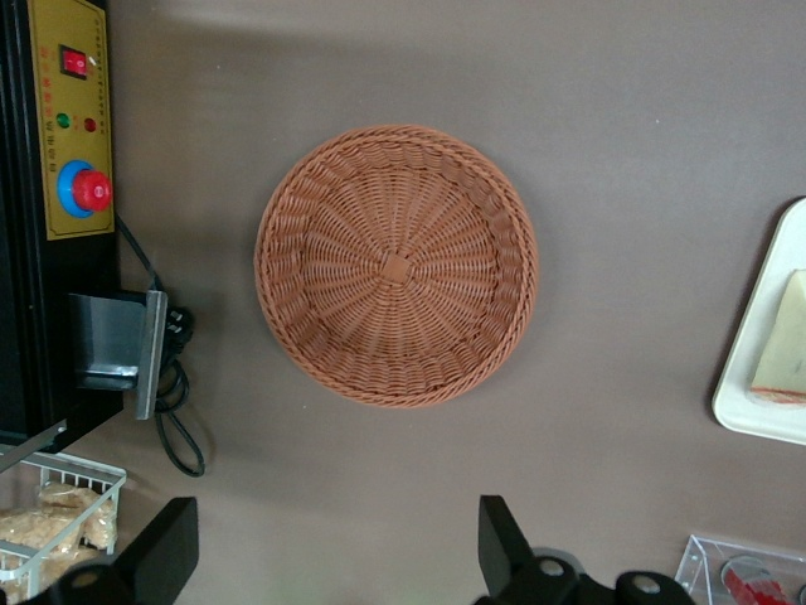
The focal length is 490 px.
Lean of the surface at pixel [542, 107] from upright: 90°
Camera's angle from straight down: 14°
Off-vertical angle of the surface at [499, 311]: 38°
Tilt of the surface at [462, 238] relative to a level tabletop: 1°
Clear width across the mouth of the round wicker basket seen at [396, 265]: 0.27 meters
